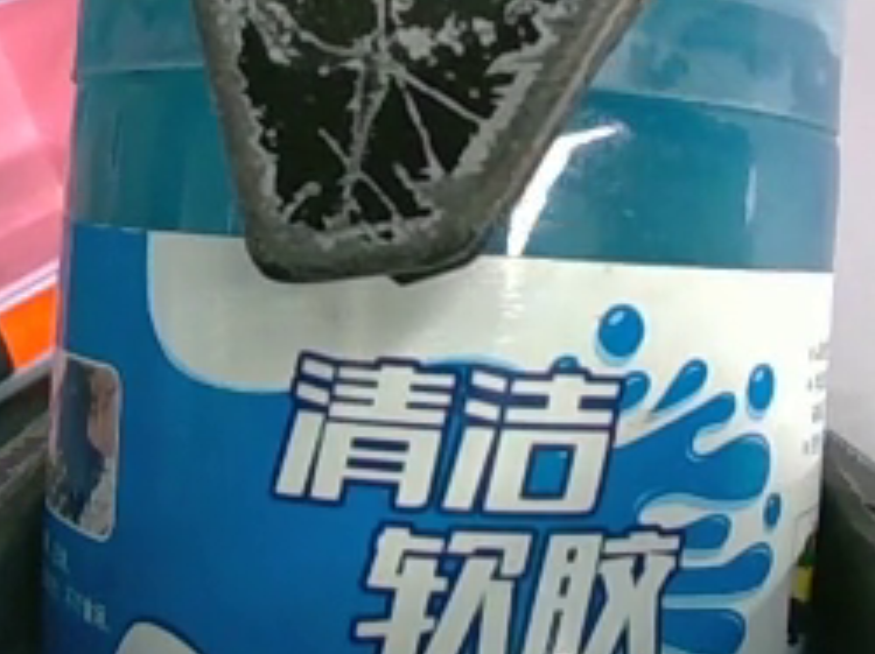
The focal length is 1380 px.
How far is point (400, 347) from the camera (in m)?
0.089
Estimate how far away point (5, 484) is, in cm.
11.3
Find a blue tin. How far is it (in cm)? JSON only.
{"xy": [418, 575], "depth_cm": 8.9}
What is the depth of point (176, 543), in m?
0.093
